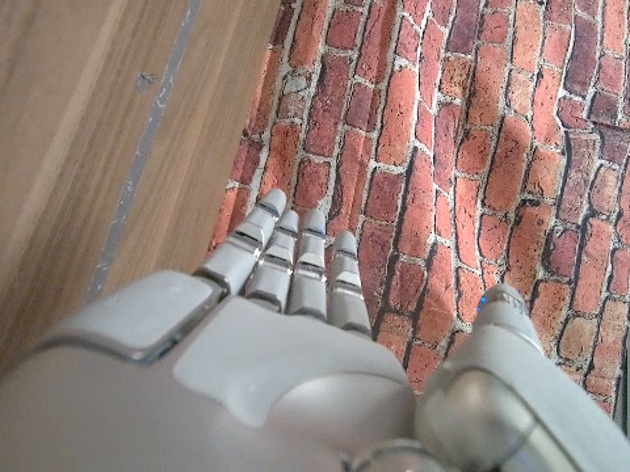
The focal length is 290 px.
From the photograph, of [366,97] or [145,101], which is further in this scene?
[366,97]

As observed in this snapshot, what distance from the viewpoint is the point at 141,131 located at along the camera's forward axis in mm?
264

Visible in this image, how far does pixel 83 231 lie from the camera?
22.2 centimetres

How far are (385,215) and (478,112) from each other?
11.96 inches

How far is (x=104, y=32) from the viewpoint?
203mm

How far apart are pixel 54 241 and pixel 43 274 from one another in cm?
2.0

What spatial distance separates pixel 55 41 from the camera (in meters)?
0.173

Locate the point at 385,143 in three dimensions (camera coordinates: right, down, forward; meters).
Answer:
(0.133, -0.159, 0.543)

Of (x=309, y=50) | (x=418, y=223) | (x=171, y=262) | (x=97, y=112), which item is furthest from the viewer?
(x=309, y=50)

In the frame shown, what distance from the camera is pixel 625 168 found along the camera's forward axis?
1.826ft

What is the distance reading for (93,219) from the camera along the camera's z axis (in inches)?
9.11

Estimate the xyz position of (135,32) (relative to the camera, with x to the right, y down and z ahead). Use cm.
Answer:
(-13.2, -13.9, 23.1)

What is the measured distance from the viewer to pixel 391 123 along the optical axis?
546 millimetres

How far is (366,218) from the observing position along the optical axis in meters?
0.536

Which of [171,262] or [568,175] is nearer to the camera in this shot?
[171,262]

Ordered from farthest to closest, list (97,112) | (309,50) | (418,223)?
(309,50)
(418,223)
(97,112)

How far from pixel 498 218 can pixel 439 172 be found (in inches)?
6.25

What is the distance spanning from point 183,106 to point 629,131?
2.698ft

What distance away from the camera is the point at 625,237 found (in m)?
0.556

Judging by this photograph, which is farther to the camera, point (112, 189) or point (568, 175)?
point (568, 175)

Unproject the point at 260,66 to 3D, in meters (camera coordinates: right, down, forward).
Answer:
(-0.103, -0.305, 0.587)

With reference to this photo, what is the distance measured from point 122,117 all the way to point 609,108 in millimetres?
889

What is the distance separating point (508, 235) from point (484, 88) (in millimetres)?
290
